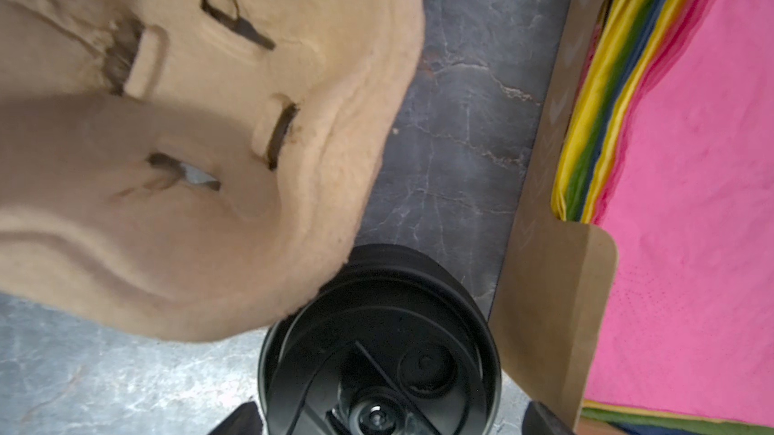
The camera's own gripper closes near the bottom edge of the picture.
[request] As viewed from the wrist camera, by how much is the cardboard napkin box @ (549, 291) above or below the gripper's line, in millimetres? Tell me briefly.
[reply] That's 25 mm up, gripper frame.
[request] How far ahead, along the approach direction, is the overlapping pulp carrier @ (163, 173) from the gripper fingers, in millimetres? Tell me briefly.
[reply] Looks like 32 mm.
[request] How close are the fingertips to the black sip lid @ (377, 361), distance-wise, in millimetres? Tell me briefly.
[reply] The fingertips are 17 mm from the black sip lid @ (377, 361).
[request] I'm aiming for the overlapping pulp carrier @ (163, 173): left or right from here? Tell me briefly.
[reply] I'm going with left.
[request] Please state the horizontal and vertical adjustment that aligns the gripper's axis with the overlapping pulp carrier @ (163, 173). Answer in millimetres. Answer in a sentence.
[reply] It's 69 mm left and 64 mm up in the gripper's frame.
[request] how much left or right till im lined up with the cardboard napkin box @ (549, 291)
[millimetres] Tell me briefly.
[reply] About 58 mm right, I think.
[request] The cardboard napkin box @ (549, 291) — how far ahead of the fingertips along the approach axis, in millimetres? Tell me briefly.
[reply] Approximately 29 mm.
